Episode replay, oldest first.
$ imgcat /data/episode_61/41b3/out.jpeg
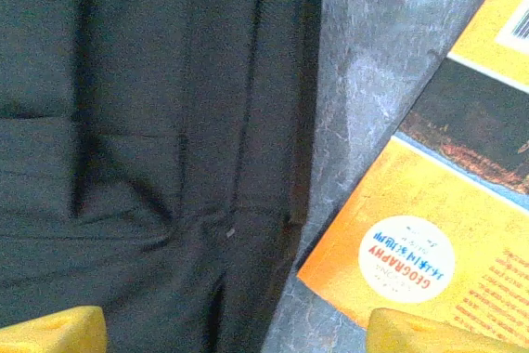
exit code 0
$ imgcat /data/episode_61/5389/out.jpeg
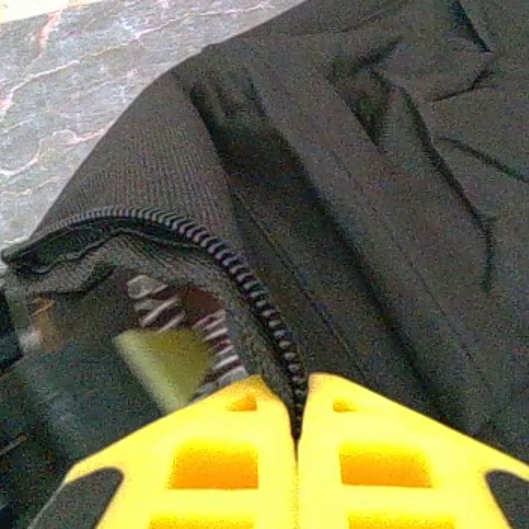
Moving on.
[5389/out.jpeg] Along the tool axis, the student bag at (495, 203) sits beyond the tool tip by 26.1 cm.
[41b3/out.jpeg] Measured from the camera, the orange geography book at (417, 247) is 20.3 cm away.
